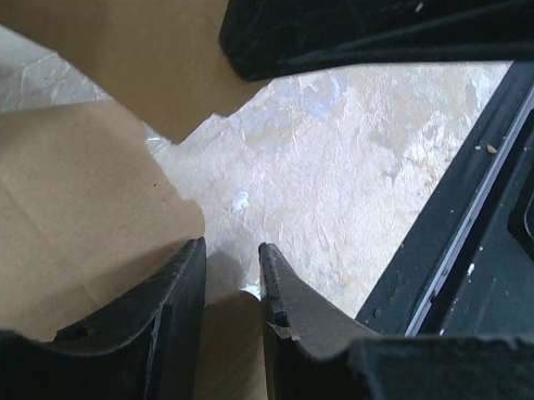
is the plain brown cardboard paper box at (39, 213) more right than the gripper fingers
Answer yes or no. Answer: No
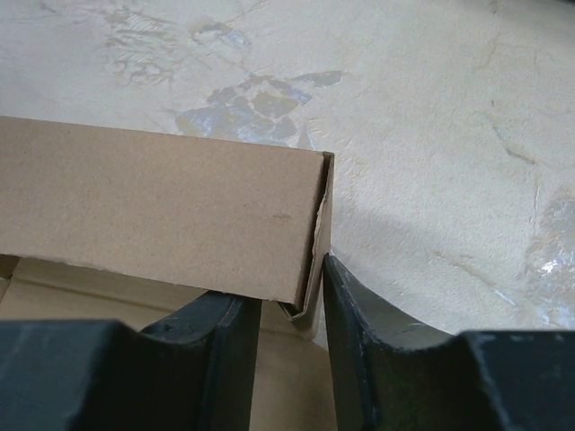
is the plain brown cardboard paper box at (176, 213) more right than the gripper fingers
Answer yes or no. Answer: No
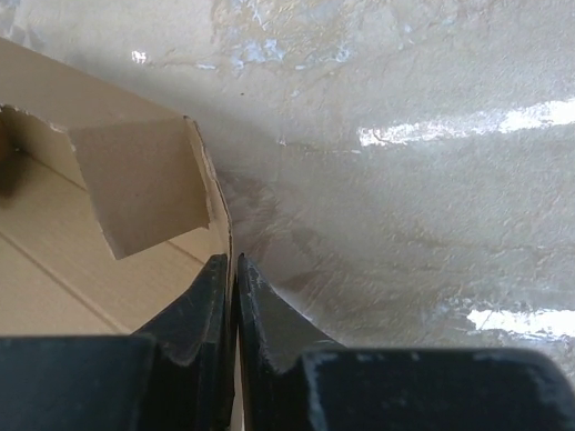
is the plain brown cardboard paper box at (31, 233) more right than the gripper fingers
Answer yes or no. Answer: No
